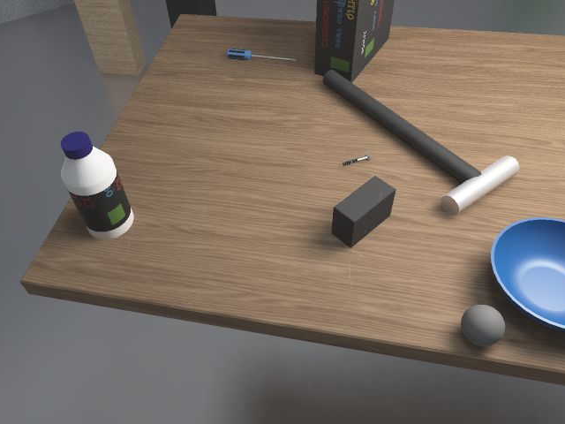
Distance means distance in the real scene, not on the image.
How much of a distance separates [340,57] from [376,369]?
2.858 feet

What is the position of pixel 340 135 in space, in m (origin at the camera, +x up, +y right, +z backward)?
(0.108, 0.082, -0.717)

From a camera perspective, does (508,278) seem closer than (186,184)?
Yes

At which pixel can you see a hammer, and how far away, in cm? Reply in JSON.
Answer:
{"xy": [429, 148], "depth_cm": 66.4}

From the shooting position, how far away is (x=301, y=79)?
0.81 metres

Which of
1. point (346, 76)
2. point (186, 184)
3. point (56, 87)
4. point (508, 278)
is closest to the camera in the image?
point (508, 278)

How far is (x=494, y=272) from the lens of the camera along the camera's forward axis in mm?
519

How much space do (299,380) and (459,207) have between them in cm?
85.5

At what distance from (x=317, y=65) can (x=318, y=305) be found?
419 mm

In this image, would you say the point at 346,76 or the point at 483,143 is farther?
the point at 346,76

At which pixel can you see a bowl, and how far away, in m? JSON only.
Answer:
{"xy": [562, 275], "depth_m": 0.558}

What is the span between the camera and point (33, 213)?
1703 mm

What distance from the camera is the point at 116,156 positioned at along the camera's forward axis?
701mm

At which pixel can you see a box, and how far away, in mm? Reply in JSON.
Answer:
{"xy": [362, 211], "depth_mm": 563}

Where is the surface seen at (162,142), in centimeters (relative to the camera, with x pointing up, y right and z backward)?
(10.0, -17.2, -71.7)

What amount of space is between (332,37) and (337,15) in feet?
0.12

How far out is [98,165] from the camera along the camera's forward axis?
53.7 cm

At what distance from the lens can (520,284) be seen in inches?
21.68

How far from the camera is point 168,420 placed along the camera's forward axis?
1.25 m

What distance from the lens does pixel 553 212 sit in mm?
619

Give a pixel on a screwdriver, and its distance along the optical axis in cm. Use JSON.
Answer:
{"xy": [248, 55], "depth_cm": 83.3}
